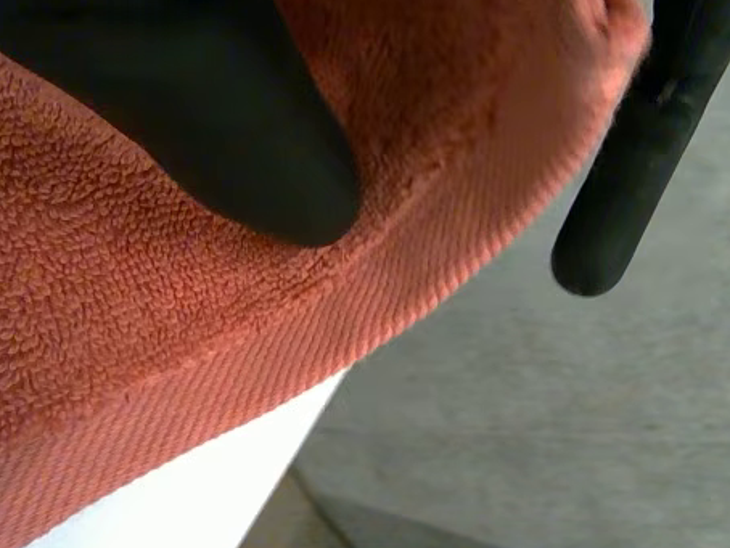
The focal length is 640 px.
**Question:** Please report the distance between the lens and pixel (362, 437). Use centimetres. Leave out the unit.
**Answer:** 110

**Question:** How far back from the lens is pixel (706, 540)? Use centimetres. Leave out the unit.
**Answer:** 90

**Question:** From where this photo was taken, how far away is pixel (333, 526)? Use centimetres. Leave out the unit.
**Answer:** 132

